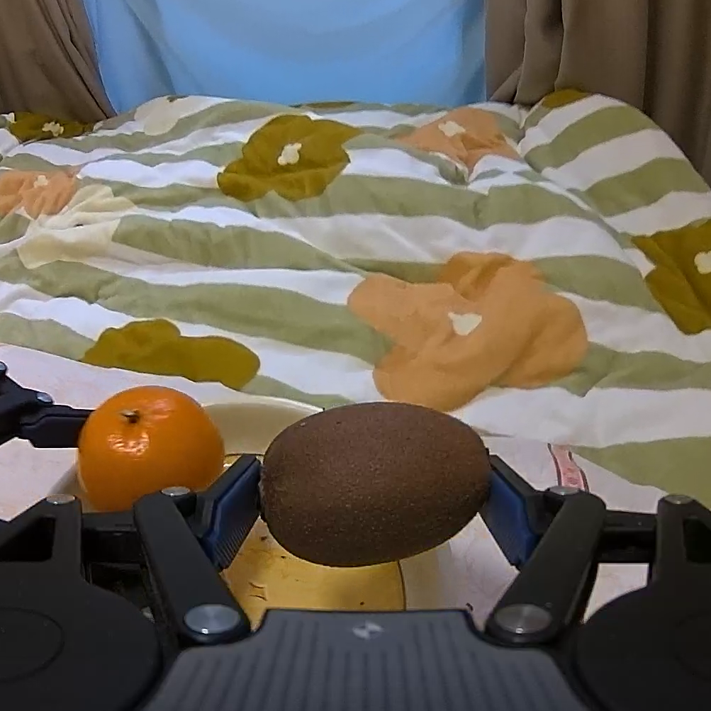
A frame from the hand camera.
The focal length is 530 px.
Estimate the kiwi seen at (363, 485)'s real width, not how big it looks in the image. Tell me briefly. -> 55 mm or so.
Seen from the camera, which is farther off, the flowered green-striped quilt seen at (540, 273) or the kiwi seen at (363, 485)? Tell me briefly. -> That would be the flowered green-striped quilt.
